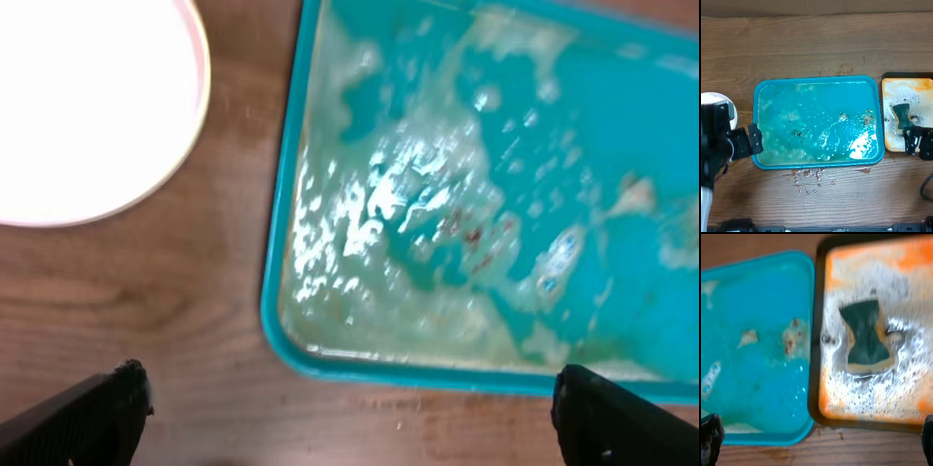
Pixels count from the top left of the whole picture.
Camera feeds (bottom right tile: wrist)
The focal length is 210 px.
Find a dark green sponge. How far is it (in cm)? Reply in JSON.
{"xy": [865, 331], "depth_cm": 26.8}
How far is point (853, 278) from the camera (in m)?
0.314
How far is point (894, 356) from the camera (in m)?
0.272
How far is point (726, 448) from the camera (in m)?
0.311
